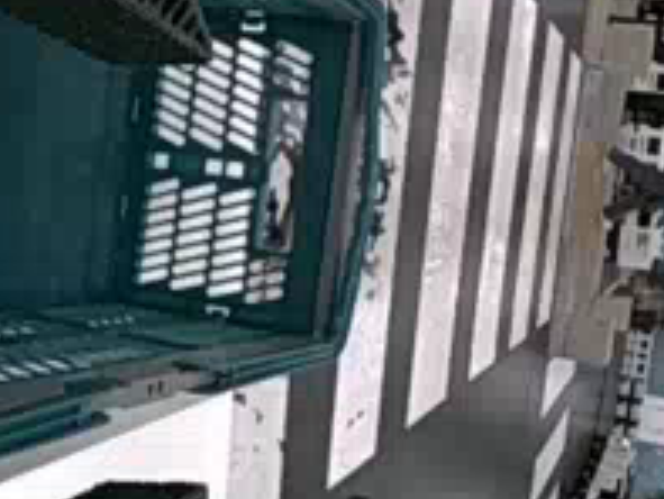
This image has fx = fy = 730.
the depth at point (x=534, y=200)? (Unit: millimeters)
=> 5026mm
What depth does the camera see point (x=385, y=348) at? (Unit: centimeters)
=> 293.9cm
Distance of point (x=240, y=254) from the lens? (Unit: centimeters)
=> 45.4cm
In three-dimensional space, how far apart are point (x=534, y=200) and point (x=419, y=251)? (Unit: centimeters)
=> 221.1cm
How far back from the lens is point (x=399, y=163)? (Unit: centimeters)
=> 278.8cm
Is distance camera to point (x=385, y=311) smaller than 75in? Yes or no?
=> no
